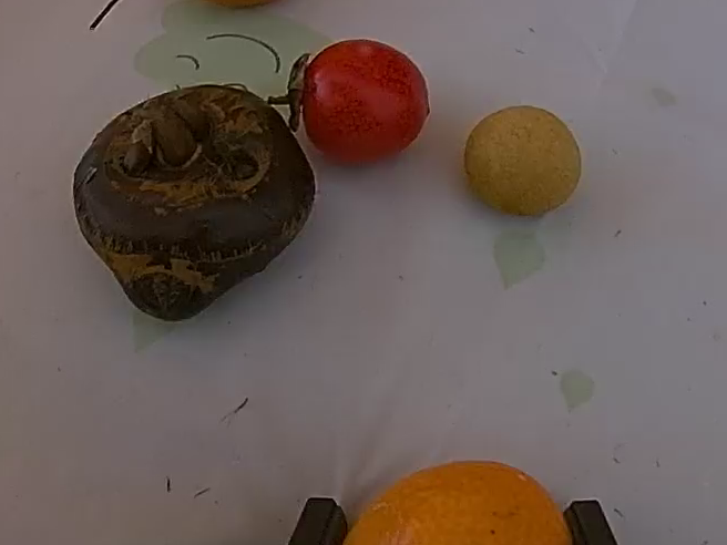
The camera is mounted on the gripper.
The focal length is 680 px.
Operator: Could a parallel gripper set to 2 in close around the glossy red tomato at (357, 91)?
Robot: yes
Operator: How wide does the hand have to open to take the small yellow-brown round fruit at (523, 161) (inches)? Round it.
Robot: 1 in
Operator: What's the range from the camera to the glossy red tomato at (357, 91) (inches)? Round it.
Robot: 5 in
